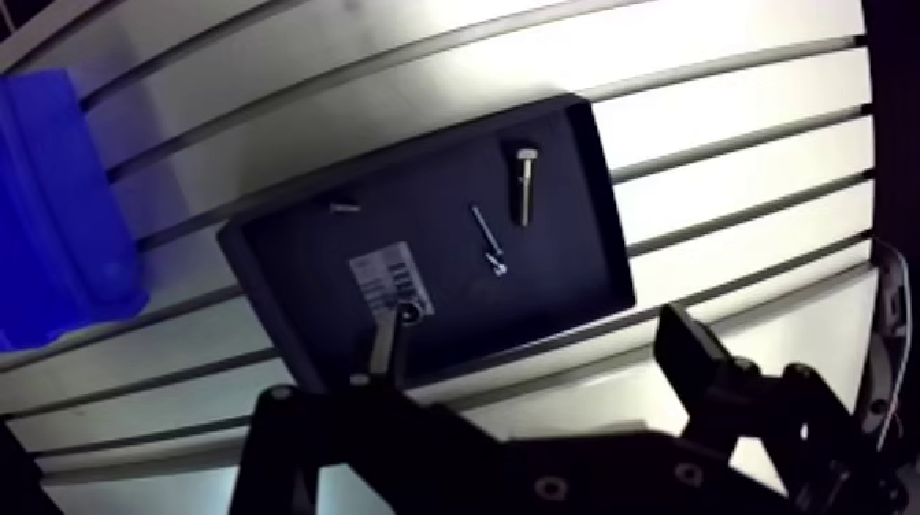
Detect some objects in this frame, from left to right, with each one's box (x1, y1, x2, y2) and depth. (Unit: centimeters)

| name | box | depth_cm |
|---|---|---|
| blue plastic bin | [0, 71, 148, 352] | 23.2 |
| black tray | [219, 96, 635, 392] | 31.2 |
| metal bolt | [516, 148, 538, 227] | 26.5 |

